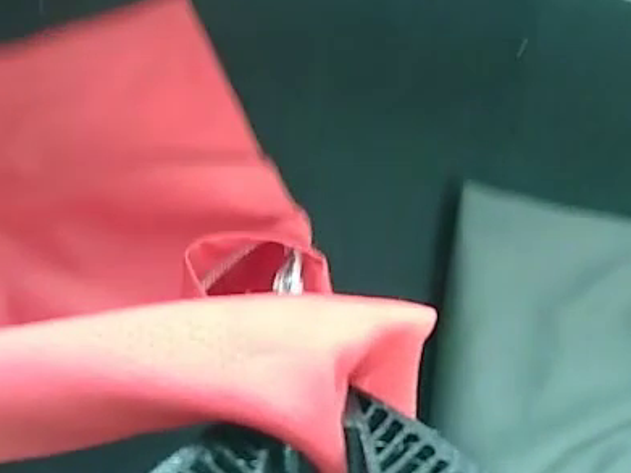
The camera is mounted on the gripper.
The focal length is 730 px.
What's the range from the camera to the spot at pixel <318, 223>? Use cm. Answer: 35.3 cm
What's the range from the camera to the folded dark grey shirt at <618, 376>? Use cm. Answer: 31.8 cm
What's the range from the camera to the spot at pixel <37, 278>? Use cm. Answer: 29.6 cm
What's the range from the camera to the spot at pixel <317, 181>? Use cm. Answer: 36.1 cm
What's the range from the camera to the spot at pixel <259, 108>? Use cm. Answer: 37.2 cm
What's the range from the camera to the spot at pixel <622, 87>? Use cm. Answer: 39.6 cm
